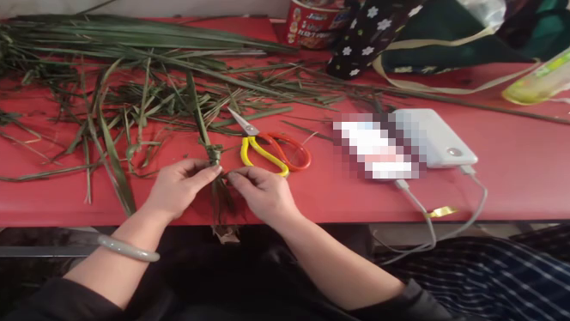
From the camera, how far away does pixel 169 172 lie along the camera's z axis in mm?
299

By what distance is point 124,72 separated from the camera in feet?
1.549

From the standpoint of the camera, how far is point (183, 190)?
289 millimetres

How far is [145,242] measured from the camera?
26.3 centimetres

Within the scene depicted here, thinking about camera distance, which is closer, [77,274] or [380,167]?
[77,274]

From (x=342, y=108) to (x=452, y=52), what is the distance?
0.232 meters

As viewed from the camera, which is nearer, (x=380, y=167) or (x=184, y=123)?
(x=184, y=123)

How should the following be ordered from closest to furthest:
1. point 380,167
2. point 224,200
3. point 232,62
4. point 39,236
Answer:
point 224,200
point 380,167
point 232,62
point 39,236

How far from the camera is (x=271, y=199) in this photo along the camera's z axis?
317 millimetres

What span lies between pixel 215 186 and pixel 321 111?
30.2 centimetres

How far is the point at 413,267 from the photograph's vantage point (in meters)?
0.801

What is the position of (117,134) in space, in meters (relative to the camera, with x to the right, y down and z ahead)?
(-0.261, -0.059, 0.384)

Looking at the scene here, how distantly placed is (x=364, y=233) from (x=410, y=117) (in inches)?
10.16

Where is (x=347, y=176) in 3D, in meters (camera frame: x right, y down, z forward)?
(0.087, 0.034, 0.460)

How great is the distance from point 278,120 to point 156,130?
0.211 metres

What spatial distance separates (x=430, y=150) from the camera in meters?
0.511

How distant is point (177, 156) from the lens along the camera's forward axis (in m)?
0.393

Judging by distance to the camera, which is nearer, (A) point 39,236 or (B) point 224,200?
(B) point 224,200

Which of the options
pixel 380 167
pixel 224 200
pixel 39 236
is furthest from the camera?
pixel 39 236

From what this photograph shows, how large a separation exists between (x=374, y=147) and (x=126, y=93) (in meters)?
0.437

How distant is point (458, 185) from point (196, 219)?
0.398m

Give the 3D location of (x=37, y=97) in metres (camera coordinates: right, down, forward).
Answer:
(-0.432, -0.158, 0.394)

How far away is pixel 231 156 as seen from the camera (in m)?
0.416
